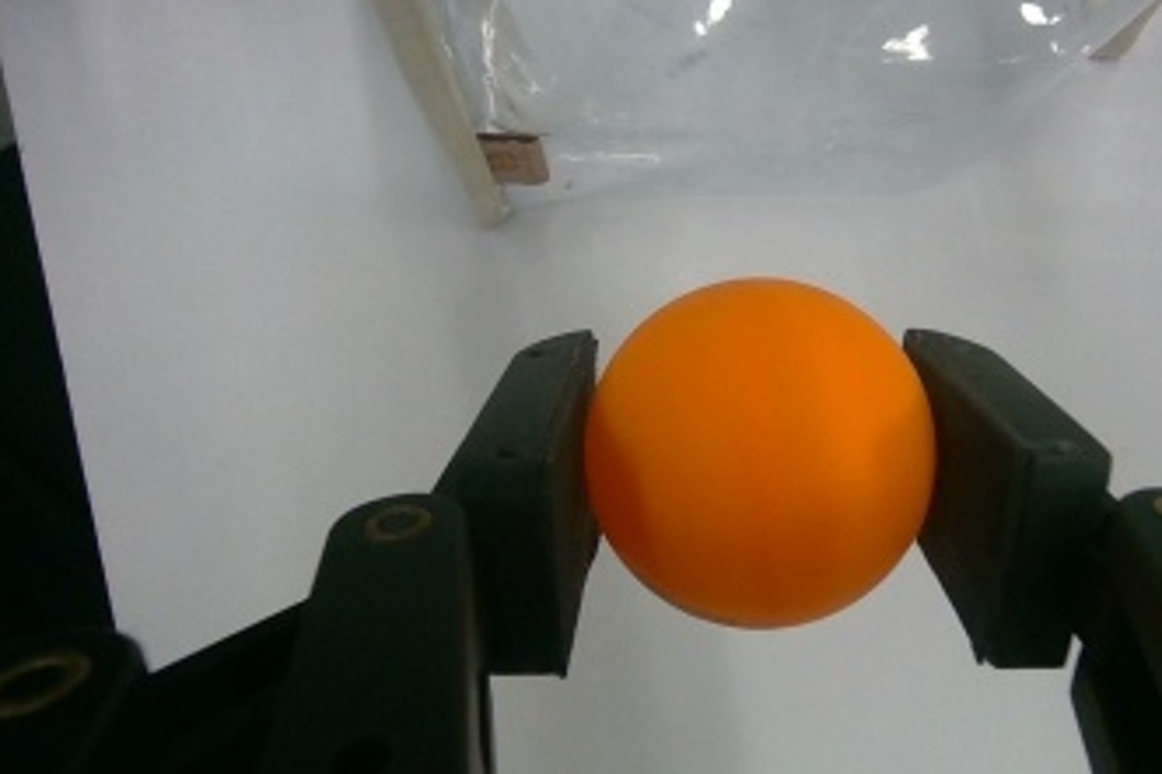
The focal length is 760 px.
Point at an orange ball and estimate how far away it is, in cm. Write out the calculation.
Pixel: (761, 422)
Endpoints: (759, 281), (759, 625)
Span in pixels = 625 - 281 = 344 px
Real span: about 4.2 cm
Distance = focal length * real span / span in pixels = 760 * 4.2 / 344 = 9.3 cm
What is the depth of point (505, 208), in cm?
26.3
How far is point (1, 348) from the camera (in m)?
0.383
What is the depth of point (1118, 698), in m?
0.070
